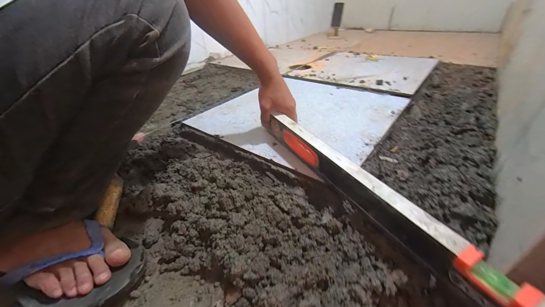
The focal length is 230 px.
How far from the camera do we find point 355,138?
0.54 metres

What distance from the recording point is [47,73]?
0.22 metres

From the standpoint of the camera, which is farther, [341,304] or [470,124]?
[470,124]

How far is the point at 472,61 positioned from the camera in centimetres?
105.8

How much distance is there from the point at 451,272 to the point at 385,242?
0.264 ft

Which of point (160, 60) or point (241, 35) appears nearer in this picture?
point (160, 60)

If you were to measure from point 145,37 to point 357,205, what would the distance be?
361mm

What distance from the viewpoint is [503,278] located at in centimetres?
22.1

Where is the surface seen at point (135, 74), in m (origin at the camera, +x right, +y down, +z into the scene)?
(-0.157, -0.091, 0.266)

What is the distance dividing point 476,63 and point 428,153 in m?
0.91

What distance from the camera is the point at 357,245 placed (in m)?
0.33

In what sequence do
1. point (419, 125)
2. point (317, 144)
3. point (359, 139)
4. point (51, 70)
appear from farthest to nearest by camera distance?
point (419, 125), point (359, 139), point (317, 144), point (51, 70)

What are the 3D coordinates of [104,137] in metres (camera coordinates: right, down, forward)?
(-0.211, -0.020, 0.291)

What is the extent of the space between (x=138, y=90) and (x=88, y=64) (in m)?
0.05

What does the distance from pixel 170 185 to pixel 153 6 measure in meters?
0.29

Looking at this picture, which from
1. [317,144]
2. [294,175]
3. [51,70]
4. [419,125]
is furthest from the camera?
[419,125]

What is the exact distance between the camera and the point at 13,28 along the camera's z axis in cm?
20.7

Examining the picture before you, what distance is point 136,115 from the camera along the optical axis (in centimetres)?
29.8

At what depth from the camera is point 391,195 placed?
1.008 ft

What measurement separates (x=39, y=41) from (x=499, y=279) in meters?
0.49

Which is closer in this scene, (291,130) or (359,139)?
(291,130)

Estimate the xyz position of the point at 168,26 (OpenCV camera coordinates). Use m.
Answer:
(-0.122, -0.149, 0.271)

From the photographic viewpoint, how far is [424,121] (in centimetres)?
65.4
